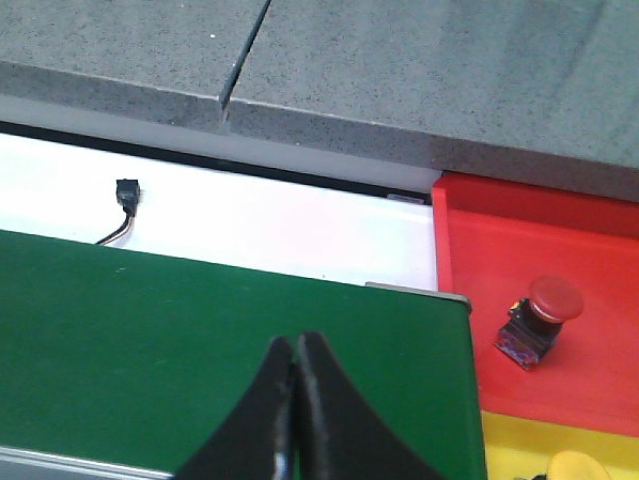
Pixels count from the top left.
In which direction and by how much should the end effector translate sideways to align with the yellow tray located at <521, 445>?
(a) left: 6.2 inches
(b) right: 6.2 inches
b
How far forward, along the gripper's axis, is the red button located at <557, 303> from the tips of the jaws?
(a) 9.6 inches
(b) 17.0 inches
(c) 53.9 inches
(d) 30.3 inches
a
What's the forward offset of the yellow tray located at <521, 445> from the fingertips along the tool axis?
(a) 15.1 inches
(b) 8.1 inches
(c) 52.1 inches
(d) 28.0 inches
b
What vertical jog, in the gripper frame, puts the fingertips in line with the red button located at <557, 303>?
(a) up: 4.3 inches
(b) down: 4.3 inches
b
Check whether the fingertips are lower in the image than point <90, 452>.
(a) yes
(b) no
b
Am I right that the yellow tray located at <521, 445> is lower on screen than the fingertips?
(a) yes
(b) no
a
